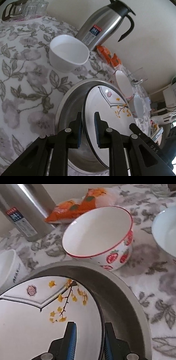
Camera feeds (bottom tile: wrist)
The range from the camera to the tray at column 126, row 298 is 14.6 centimeters.
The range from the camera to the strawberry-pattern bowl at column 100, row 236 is 29.4 centimeters.
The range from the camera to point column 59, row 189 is 46.5 centimeters.
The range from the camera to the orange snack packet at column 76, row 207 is 35.4 centimeters.
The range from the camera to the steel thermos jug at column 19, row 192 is 31.2 centimeters.
